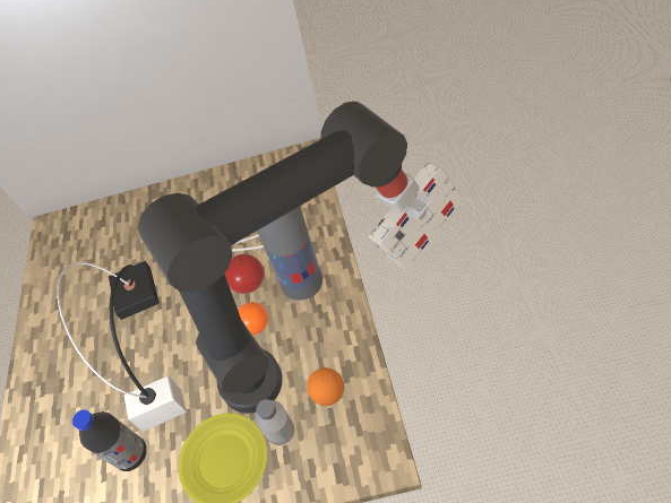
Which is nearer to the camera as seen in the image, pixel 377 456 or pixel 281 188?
pixel 281 188

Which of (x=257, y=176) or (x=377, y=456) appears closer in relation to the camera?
(x=257, y=176)

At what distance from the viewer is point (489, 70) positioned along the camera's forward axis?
2.686 metres

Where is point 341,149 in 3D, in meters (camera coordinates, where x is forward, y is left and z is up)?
(0.815, -0.007, 0.144)

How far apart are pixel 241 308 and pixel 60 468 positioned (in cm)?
44.0

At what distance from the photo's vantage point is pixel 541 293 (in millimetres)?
1983

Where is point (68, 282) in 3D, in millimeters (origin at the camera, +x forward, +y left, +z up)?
(1290, 616, -70)

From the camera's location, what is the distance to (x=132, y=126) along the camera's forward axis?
4.228ft

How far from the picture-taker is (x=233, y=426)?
1018 mm

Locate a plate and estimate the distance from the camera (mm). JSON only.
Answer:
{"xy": [222, 460], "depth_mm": 992}

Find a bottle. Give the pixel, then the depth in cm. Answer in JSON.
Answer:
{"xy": [292, 256], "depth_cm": 104.5}

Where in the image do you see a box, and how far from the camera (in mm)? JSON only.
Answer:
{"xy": [411, 232], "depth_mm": 1023}

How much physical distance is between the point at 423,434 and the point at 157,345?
0.946 metres

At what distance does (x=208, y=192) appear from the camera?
4.552ft

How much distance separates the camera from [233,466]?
98.4cm

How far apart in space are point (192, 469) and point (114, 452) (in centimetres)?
13.5

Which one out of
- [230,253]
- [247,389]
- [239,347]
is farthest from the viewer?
[247,389]

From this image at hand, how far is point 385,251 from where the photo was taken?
1031 millimetres

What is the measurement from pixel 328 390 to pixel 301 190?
0.378 meters

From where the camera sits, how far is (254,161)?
1427 millimetres
